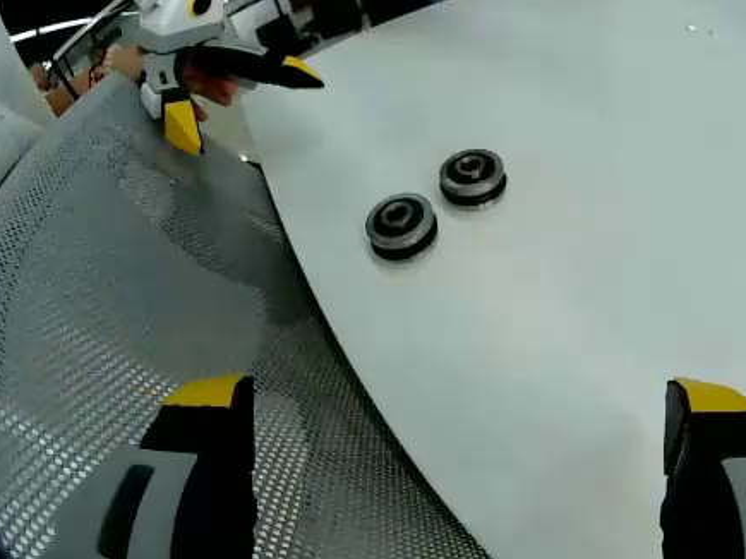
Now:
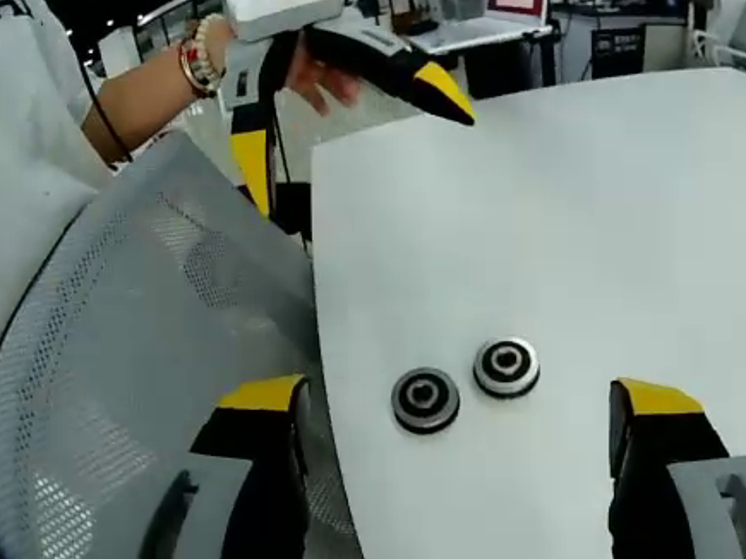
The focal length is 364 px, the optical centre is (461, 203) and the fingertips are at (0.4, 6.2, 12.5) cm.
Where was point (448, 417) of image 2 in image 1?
[426, 233]
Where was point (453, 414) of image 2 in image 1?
[431, 229]
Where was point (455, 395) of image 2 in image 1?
[429, 209]
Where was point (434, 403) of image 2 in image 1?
[409, 220]
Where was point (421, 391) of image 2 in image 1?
[394, 213]
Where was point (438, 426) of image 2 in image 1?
[418, 238]
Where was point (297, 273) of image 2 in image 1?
[246, 187]
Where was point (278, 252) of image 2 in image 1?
[224, 173]
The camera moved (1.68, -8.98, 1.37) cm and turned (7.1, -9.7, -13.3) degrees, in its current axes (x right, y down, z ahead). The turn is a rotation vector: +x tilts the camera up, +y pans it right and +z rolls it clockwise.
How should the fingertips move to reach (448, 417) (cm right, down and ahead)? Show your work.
In image 1: (426, 233)
Lens distortion: too large to triangulate
Estimated depth ≈ 19.2 cm
Right of the camera ≈ -0.8 cm
Down from the camera ≈ 12.9 cm
Offset = (right, down, depth) - fingertips = (-0.8, 12.9, 19.2) - (0.4, 6.2, 12.5) = (-1.2, 6.7, 6.7) cm
Between the fingers? no
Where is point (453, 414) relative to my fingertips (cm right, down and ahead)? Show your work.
In image 1: (431, 229)
Lens distortion: too large to triangulate
Estimated depth ≈ 19.6 cm
Right of the camera ≈ -0.5 cm
Down from the camera ≈ 12.9 cm
Offset = (right, down, depth) - fingertips = (-0.5, 12.9, 19.6) - (0.4, 6.2, 12.5) = (-0.9, 6.7, 7.1) cm
Between the fingers? no
